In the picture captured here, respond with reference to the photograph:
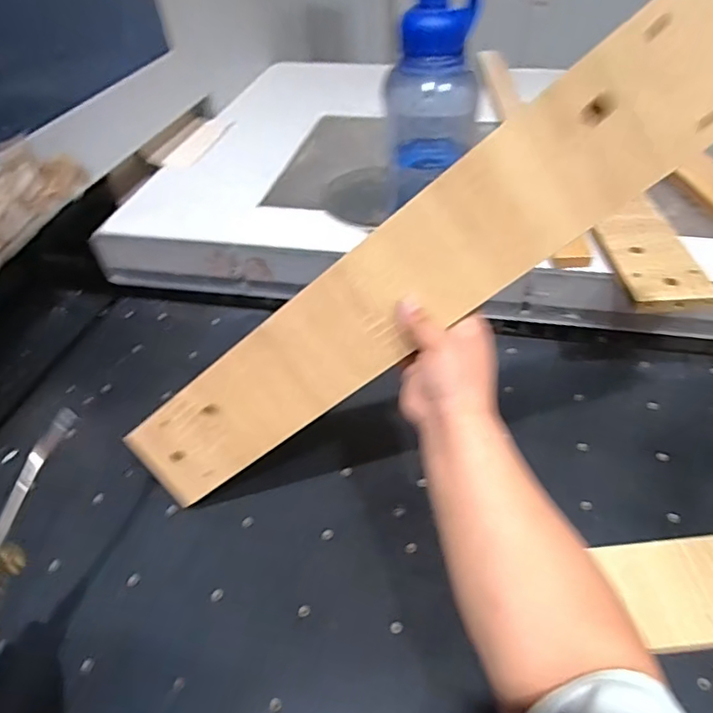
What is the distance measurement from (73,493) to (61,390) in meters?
0.183

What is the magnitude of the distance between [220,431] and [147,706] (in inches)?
8.95

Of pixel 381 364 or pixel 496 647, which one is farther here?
pixel 381 364

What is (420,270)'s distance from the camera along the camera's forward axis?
39.0 cm

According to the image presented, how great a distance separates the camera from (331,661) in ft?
1.372

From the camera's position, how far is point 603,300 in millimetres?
622

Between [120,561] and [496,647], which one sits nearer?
[496,647]

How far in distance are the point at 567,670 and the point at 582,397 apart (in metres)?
0.386

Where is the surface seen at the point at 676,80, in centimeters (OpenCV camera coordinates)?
(19.2, -16.3, 32.0)

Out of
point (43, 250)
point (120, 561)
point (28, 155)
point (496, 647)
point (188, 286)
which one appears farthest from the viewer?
point (43, 250)

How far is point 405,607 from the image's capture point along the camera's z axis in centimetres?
43.9

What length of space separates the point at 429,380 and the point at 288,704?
0.278 meters

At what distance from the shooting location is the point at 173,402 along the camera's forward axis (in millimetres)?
493

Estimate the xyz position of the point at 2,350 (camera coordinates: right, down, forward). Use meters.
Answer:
(-0.472, -0.003, 0.751)

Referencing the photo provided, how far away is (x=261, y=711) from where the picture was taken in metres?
0.396

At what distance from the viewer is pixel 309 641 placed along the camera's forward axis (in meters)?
0.432

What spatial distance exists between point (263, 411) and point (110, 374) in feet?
1.112

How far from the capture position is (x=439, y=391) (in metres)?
0.376

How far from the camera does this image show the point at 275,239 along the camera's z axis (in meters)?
0.727

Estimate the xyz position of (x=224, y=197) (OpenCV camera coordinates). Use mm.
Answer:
(-183, -220, 790)

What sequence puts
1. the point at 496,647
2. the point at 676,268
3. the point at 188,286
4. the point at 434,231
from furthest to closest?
1. the point at 188,286
2. the point at 676,268
3. the point at 434,231
4. the point at 496,647

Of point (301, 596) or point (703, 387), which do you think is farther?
point (703, 387)

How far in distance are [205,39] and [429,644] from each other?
104.9cm
